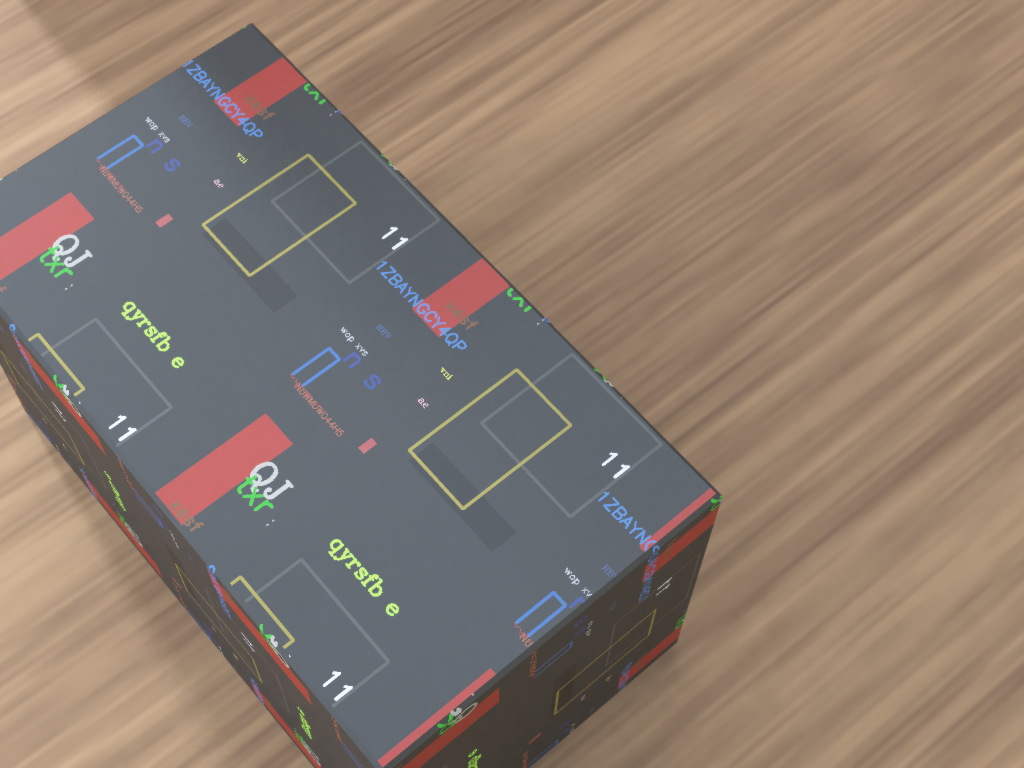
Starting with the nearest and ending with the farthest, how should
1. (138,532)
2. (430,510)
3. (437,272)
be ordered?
(430,510), (437,272), (138,532)

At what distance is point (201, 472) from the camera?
26.3 centimetres

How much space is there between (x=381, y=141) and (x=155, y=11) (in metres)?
0.066

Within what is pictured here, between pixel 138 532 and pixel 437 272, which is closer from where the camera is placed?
pixel 437 272

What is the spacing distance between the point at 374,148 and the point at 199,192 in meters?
0.031

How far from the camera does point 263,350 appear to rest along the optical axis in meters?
0.273

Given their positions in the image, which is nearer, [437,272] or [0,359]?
[437,272]

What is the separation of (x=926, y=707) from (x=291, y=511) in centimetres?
13.5

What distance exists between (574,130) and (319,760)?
0.157 m

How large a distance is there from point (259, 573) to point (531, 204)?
0.142 metres

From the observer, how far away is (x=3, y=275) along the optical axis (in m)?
0.279

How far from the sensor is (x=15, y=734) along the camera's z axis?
315 mm

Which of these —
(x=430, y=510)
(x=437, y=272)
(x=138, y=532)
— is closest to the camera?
(x=430, y=510)

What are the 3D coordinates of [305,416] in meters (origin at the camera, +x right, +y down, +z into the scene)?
(-0.033, 0.005, 0.267)

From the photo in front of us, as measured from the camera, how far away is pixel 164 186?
0.943 feet

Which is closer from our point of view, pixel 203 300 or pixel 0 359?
pixel 203 300

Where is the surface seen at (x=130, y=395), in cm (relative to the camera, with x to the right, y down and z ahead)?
(-6.1, 0.2, 26.9)

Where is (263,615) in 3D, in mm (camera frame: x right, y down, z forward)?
(-37, 35, 252)

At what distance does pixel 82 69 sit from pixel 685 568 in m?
0.195

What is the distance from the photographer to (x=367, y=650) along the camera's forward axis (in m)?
0.249

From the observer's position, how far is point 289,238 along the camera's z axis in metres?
0.283

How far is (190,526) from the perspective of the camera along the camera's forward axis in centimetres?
25.8

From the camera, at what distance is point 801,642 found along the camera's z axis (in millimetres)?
326
